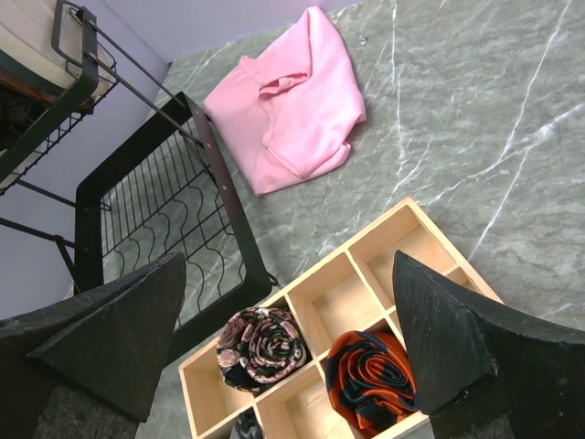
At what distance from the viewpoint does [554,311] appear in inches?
11.41

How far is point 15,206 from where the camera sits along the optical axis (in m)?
0.541

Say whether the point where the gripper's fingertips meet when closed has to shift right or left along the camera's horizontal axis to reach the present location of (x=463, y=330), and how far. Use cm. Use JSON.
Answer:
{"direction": "right", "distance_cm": 4.3}

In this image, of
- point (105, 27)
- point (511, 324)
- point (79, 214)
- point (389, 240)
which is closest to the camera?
point (511, 324)

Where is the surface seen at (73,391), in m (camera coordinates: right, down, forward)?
(-0.049, 0.038, 0.078)

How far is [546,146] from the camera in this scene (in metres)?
0.344

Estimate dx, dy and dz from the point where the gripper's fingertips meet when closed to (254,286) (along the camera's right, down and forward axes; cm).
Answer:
(-4.3, 5.6, 24.0)

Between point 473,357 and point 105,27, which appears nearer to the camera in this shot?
point 473,357

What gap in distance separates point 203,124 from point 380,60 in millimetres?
282

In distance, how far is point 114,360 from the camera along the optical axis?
94 millimetres

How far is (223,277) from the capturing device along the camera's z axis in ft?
1.489

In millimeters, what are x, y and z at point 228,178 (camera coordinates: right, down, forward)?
(-96, -53, 493)

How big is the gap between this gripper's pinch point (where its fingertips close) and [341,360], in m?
0.188

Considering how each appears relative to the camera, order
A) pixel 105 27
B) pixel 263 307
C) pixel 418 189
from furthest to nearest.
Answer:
1. pixel 105 27
2. pixel 418 189
3. pixel 263 307

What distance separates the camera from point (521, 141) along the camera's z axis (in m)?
0.358

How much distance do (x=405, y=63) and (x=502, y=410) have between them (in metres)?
0.485

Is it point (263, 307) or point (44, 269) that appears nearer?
point (263, 307)

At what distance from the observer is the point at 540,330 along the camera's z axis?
7.0 centimetres

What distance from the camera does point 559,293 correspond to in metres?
0.293

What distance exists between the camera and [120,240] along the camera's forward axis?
23.94 inches

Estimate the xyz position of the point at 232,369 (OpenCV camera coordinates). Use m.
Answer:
(-0.062, 0.143, 0.335)

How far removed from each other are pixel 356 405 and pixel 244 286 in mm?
159

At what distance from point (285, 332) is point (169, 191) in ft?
1.162

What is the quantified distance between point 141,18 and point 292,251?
25.93 inches

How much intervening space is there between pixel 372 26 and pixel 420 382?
550 mm

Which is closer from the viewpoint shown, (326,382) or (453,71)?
(326,382)

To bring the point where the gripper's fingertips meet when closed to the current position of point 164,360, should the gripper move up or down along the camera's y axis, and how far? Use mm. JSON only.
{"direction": "down", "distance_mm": 33}
